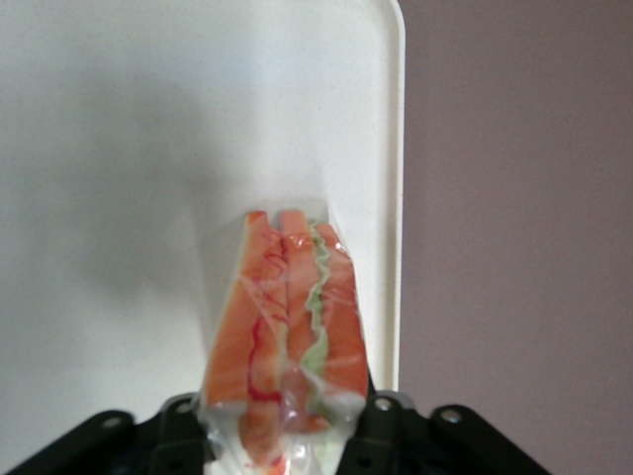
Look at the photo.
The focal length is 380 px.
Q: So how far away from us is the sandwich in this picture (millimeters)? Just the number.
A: 139
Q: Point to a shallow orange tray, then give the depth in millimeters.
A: No shallow orange tray in this image.
